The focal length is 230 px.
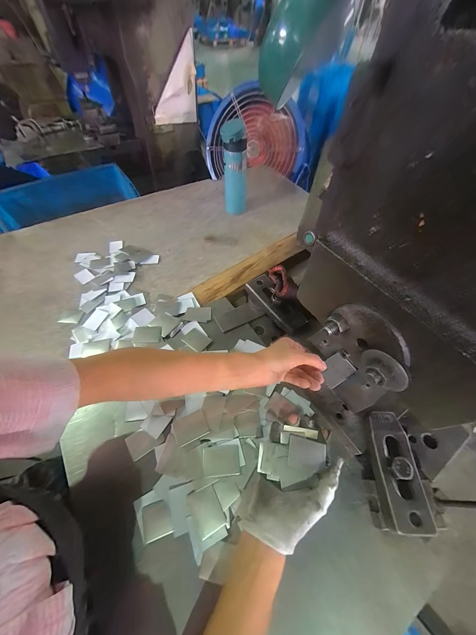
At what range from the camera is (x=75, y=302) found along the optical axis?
54.4 centimetres

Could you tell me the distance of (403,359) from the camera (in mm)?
179

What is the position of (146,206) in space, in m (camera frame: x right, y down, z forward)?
(-0.299, -0.363, 0.764)

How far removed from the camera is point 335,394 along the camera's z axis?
1.176 feet

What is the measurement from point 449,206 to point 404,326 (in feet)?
0.257

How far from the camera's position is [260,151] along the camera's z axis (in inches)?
42.66

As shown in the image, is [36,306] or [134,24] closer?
[36,306]

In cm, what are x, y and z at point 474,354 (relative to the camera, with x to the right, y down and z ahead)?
(14.3, 2.2, 14.2)

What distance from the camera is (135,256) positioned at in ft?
2.075

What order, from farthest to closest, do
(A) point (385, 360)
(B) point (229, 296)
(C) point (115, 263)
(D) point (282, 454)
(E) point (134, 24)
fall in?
(E) point (134, 24)
(C) point (115, 263)
(B) point (229, 296)
(D) point (282, 454)
(A) point (385, 360)

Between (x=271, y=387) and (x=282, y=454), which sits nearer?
(x=282, y=454)

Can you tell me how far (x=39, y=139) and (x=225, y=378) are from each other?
1.352 m

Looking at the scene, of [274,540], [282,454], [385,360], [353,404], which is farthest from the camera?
[353,404]

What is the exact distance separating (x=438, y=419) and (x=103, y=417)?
0.402 m

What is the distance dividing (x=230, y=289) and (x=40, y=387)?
14.68 inches

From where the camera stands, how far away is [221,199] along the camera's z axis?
81.4cm

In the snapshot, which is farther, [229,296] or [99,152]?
[99,152]

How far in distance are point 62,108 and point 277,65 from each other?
247.1 cm

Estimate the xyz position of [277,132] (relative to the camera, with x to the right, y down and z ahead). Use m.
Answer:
(0.172, -0.815, 1.027)

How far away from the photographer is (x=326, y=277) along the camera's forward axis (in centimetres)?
21.4

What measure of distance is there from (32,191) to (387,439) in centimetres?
124.3

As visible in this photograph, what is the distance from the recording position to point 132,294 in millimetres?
558

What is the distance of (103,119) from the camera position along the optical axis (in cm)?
101.6
